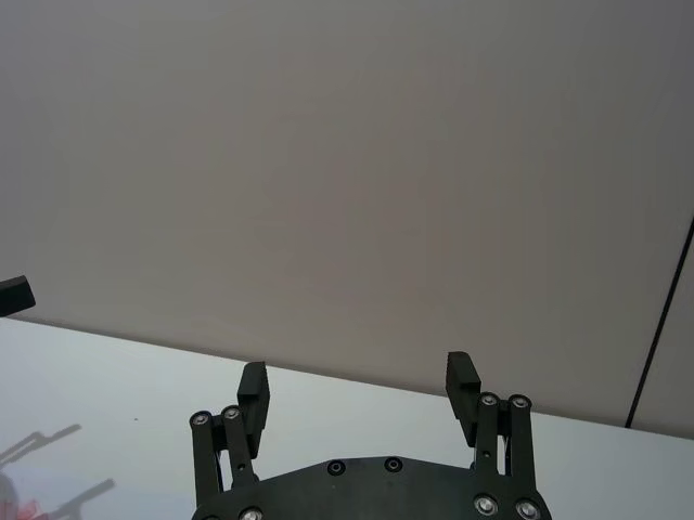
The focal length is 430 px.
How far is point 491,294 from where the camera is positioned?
381 mm

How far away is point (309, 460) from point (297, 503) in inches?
11.48

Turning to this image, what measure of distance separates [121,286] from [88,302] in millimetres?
61

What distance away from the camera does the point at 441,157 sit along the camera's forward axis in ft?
1.142

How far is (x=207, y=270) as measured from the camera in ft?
1.502

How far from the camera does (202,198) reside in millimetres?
426

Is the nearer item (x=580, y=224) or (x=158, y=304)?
(x=580, y=224)

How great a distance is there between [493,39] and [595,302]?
228mm

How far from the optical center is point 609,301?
0.355m

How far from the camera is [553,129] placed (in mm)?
318

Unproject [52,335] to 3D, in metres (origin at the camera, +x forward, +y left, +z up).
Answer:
(0.490, 0.340, -0.087)

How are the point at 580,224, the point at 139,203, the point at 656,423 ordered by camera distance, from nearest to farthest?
the point at 580,224
the point at 656,423
the point at 139,203

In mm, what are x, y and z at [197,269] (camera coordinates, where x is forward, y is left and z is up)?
(461, 160, -9)

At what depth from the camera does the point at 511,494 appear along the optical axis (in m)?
0.091

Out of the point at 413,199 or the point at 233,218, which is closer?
the point at 413,199

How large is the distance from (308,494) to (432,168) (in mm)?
300

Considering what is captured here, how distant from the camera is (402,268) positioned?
395 mm

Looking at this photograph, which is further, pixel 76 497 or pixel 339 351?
pixel 339 351

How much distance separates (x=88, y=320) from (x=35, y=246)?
0.108 meters

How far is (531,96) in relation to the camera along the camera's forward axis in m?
0.314

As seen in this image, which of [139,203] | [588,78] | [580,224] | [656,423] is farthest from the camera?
[139,203]

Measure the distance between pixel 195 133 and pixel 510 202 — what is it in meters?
0.290

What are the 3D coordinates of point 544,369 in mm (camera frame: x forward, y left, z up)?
(395, -185, -102)
